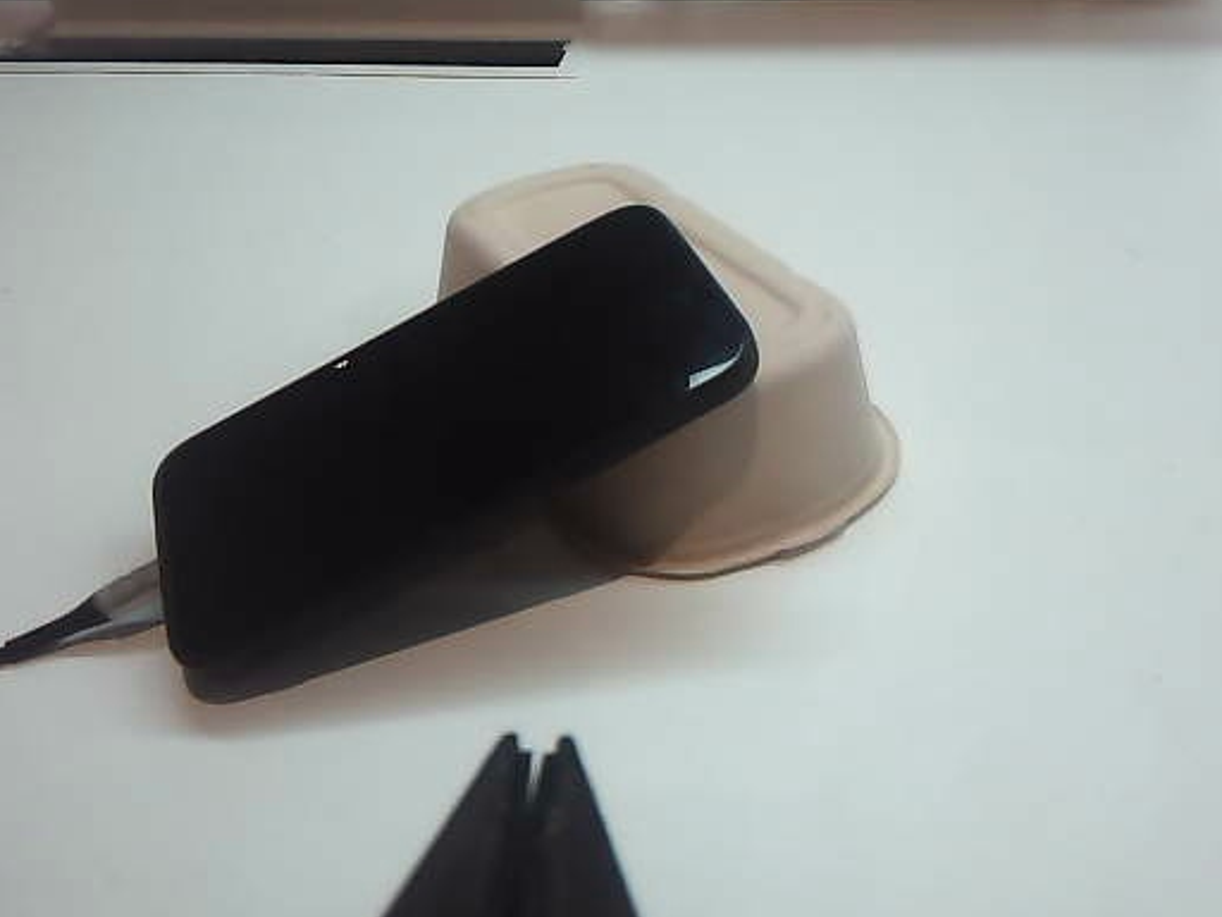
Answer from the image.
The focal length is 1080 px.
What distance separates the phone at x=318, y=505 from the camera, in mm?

Looks like 276 mm.

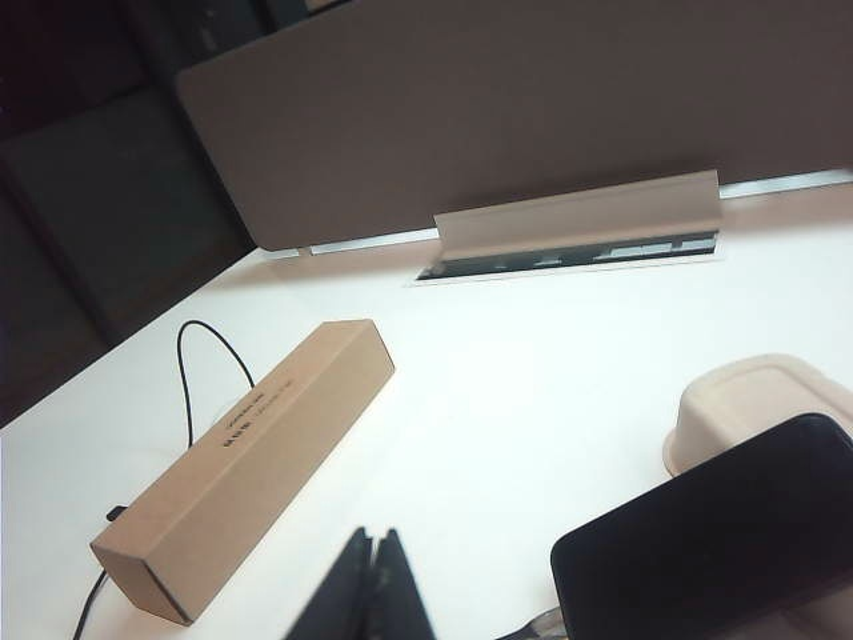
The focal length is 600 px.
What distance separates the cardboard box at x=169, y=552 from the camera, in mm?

Looks like 406 mm.

